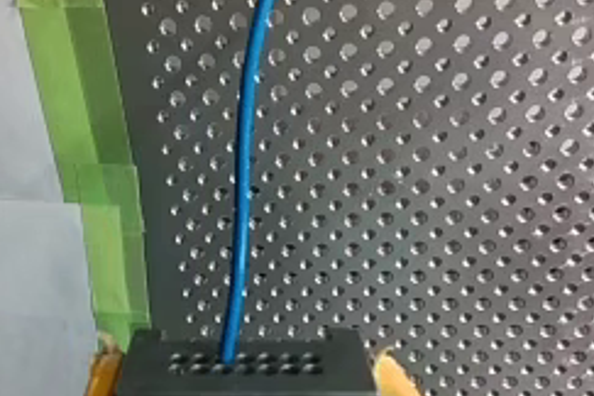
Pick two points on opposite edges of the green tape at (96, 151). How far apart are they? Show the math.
Real size ≈ 4.6 cm
Endpoints: (58, 160), (127, 144)
Apparent size = √((127 - 58)² + (160 - 144)²) = 71 px
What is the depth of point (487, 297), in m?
0.463
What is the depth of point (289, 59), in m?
0.412
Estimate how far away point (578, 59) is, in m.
0.391
